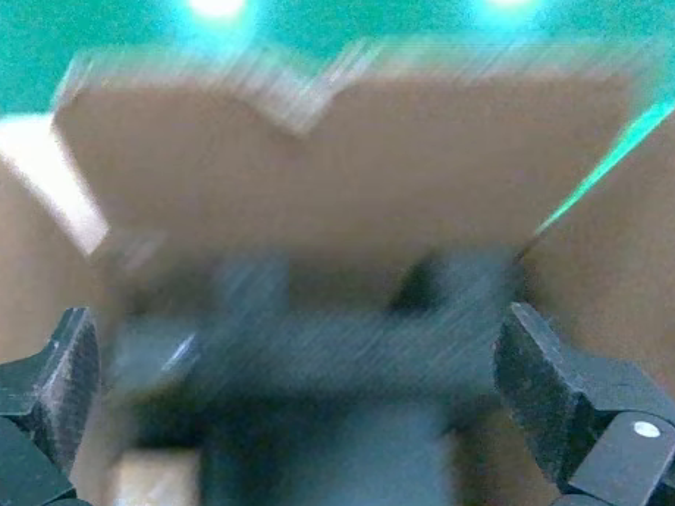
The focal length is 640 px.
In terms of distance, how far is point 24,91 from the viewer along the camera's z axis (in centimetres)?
44.5

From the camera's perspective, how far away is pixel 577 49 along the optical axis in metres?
0.497

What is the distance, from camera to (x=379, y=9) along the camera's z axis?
48.9 centimetres

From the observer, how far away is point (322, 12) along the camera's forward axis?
0.484 m

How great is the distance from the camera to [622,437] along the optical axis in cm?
10.9

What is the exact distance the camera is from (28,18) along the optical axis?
1.510ft
